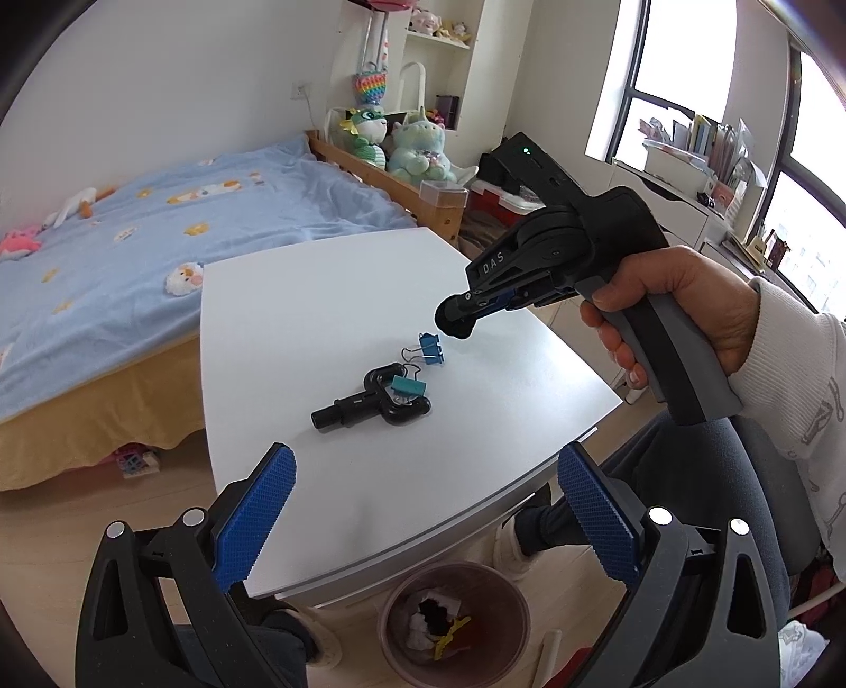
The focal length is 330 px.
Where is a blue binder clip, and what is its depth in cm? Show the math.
Pixel: (433, 349)
Edge pixels: (427, 332), (435, 364)
Size in pixels = sqrt((435 - 427)**2 + (364 - 332)**2) = 33 px
Real size ~ 2.9 cm
Depth = focal length * real size / size in pixels = 330 * 2.9 / 33 = 29.0 cm
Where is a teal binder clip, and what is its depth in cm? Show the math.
Pixel: (407, 387)
Edge pixels: (390, 382), (425, 392)
Size in pixels = sqrt((425 - 390)**2 + (392 - 382)**2) = 36 px
Real size ~ 2.7 cm
Depth = focal length * real size / size in pixels = 330 * 2.7 / 36 = 24.8 cm
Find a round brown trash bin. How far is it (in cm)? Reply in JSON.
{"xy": [507, 593], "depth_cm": 37.8}
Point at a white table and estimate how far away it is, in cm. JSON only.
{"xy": [316, 296], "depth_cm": 32.4}
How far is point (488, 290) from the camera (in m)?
0.211
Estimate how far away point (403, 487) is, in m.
0.198
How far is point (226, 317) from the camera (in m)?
0.282
